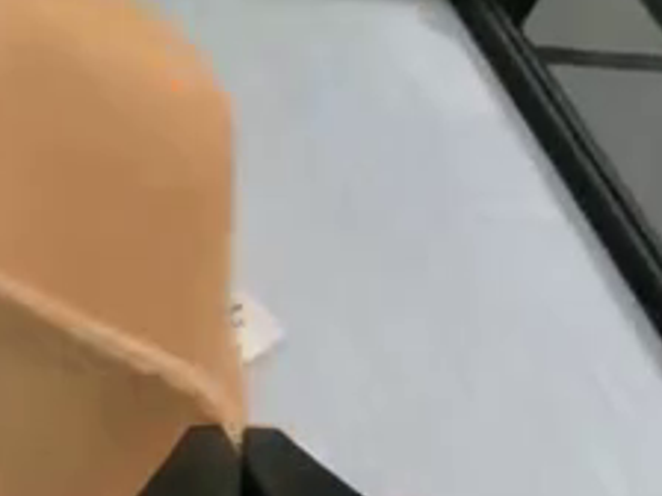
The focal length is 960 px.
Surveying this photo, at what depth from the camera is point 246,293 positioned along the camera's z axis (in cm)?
48.7

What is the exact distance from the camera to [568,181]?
0.654m

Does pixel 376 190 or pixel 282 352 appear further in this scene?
pixel 376 190

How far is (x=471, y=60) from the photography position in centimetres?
71.3

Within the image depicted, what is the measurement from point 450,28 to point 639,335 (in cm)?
27.1

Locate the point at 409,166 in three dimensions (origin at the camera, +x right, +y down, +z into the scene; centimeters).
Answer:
(4.4, -4.9, 60.5)

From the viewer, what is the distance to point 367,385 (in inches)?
18.81

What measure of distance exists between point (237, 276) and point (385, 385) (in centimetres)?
9.2

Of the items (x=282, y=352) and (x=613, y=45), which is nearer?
(x=282, y=352)

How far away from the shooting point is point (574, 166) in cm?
65.4

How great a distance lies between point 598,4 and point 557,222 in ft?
7.464

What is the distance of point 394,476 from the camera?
1.469ft

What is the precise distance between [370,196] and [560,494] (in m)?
0.196

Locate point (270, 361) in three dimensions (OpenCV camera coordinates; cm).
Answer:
(-3.0, 5.5, 46.4)

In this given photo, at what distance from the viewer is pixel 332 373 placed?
1.558 feet

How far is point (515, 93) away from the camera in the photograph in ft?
2.289
